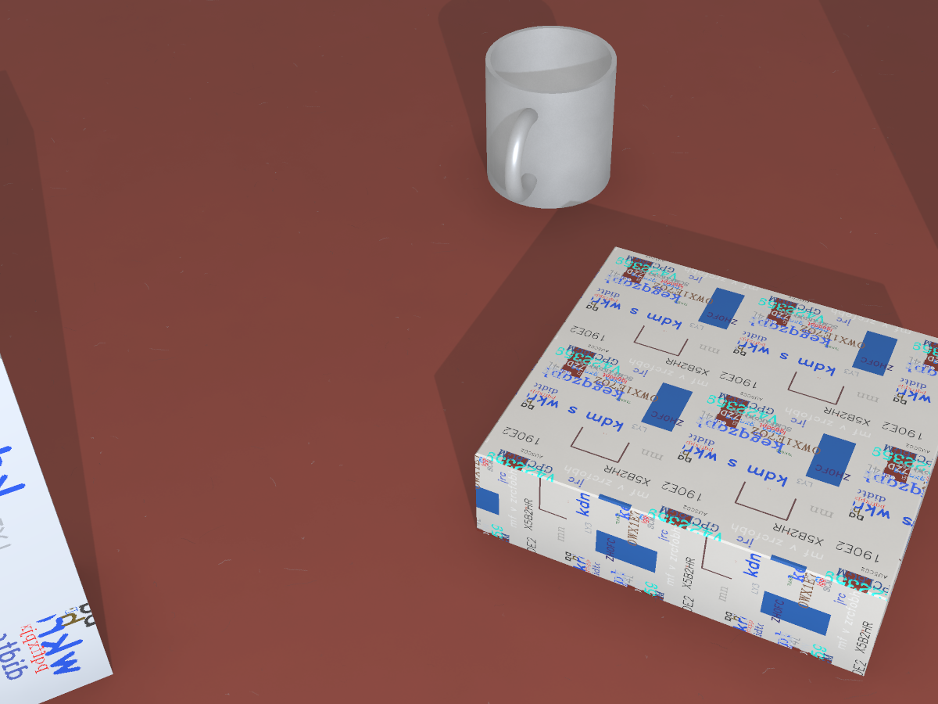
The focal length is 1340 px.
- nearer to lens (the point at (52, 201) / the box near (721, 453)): The box near (721, 453).
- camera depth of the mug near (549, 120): 31.5 in.
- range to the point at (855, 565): 22.2 in.
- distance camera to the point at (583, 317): 26.9 in.
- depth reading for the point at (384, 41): 39.5 in.
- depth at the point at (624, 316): 26.9 in.
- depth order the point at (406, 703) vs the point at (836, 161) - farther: The point at (836, 161).
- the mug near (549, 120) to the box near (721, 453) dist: 10.7 in.
